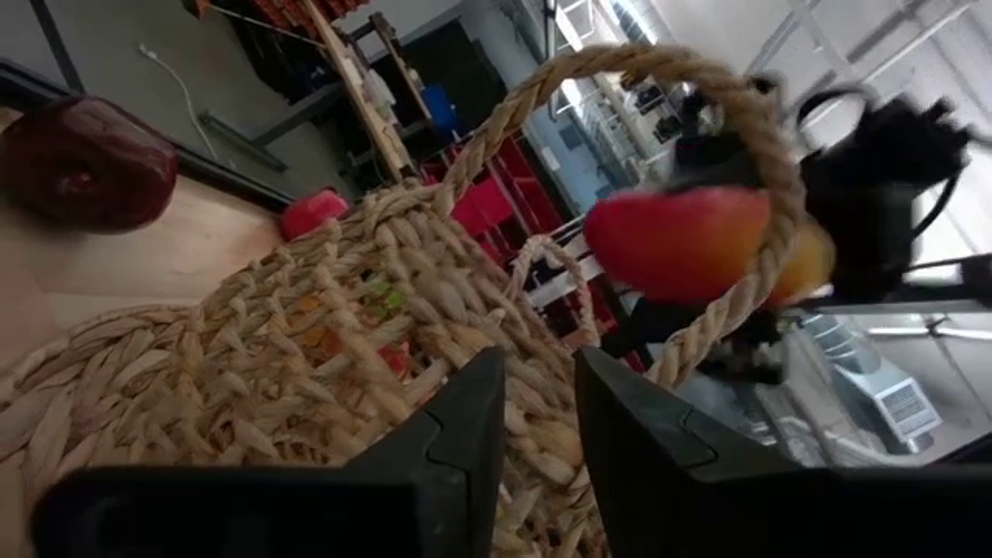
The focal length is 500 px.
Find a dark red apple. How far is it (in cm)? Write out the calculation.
Position in the image: (86, 163)
Opposite edges: (89, 96), (89, 231)
Size in the image = 231 - 96 = 135 px
Actual size ≈ 7.5 cm
Distance from the camera = focal length × actual size / size in the image = 500 × 7.5 / 135 = 27.8 cm
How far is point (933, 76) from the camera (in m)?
2.914
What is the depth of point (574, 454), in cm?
17.2
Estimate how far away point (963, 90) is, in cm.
285.1
